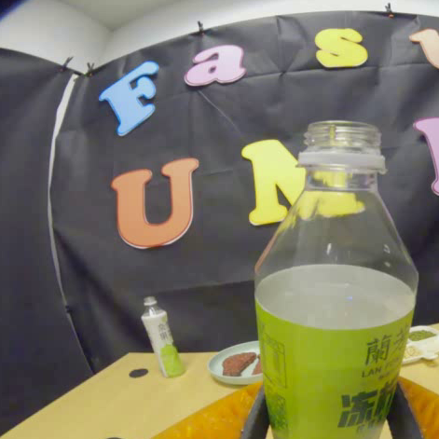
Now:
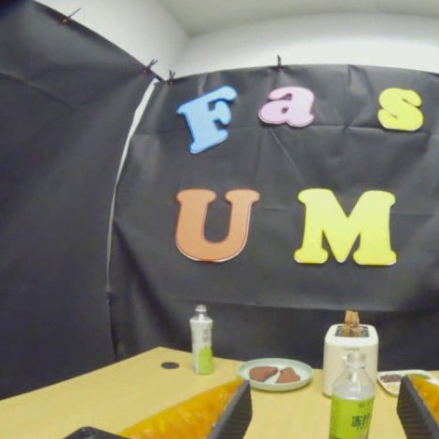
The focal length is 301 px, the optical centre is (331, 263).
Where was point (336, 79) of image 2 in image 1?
[265, 31]
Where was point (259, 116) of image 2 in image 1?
[185, 81]
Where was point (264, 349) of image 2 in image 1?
[239, 334]
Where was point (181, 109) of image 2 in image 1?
[103, 95]
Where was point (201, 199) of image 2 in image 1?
[137, 181]
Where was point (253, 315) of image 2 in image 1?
[218, 296]
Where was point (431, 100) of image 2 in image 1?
[372, 35]
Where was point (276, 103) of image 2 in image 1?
[202, 65]
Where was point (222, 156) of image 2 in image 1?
[152, 131]
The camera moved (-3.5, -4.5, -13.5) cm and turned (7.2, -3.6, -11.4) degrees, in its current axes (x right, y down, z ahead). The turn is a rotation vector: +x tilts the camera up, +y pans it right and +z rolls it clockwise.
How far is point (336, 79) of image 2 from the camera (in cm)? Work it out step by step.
In image 1: (265, 31)
Lens distortion: too large to triangulate
Estimated depth ≈ 95.2 cm
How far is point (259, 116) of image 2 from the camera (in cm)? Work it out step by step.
In image 1: (185, 81)
Lens distortion: too large to triangulate
Estimated depth ≈ 96.1 cm
